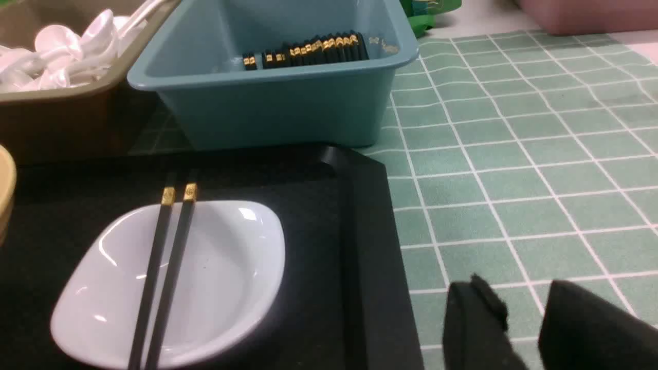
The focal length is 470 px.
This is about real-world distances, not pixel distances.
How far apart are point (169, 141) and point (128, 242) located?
175 mm

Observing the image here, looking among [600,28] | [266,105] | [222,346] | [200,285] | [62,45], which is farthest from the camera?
[600,28]

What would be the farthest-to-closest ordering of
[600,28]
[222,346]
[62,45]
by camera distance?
1. [600,28]
2. [62,45]
3. [222,346]

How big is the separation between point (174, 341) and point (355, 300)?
10.4 centimetres

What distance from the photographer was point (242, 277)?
0.959 feet

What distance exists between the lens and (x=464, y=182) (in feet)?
1.228

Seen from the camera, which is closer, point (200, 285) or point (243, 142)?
point (200, 285)

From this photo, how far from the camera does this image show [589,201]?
0.346 meters

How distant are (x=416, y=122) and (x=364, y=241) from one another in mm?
198

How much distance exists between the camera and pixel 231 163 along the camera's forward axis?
0.408 metres

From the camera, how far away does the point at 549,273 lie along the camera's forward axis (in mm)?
297

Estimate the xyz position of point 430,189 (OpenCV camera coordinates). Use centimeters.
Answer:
(7.3, -0.3, 37.1)

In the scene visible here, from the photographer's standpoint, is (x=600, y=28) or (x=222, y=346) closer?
(x=222, y=346)

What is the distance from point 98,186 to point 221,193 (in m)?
0.111

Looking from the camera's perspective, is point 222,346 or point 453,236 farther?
point 453,236

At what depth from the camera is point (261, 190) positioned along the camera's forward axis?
37.9 cm

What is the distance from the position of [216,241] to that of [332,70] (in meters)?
0.150

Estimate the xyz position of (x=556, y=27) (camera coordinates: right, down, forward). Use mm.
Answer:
(265, -203, 571)

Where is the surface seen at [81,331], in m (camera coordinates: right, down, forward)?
(-0.138, 0.074, 0.251)

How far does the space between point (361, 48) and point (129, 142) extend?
0.874 feet

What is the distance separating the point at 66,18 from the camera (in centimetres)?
58.8

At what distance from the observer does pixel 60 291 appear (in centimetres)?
31.2

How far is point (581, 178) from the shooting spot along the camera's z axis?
0.367 meters
